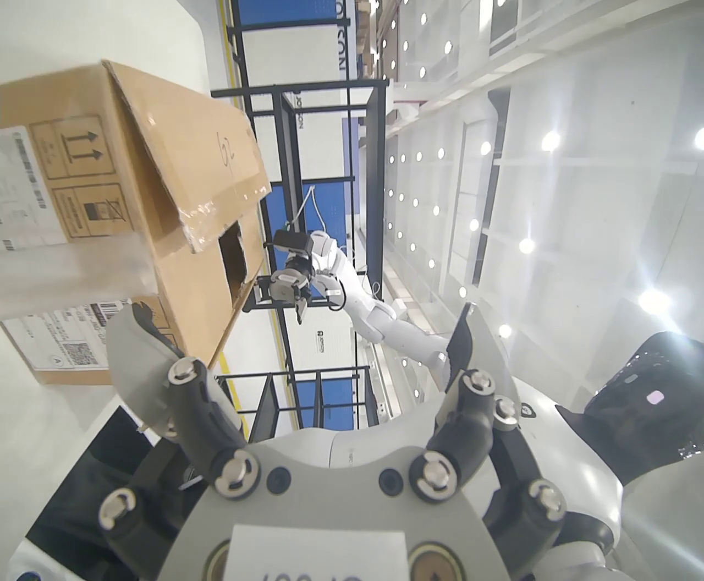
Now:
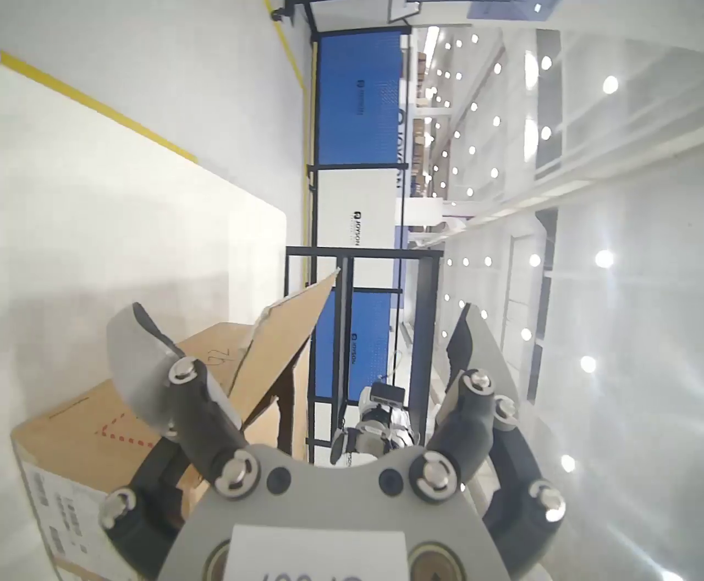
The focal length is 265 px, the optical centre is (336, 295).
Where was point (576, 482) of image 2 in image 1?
[512, 345]
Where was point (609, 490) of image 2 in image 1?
[539, 348]
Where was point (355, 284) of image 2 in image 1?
[306, 180]
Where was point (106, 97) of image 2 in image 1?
out of view
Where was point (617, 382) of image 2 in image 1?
[551, 258]
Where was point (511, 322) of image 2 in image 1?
[461, 214]
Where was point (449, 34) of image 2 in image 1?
out of view
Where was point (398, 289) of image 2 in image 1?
[350, 176]
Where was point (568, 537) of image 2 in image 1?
hidden
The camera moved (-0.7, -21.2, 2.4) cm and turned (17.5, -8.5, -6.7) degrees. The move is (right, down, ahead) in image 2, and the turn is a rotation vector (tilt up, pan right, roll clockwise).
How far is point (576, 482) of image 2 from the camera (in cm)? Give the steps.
Match in image 1: (512, 345)
Lens distortion: too large to triangulate
Depth: about 362.6 cm
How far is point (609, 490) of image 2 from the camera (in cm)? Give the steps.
Match in image 1: (539, 348)
Lens distortion: too large to triangulate
Depth: about 319.3 cm
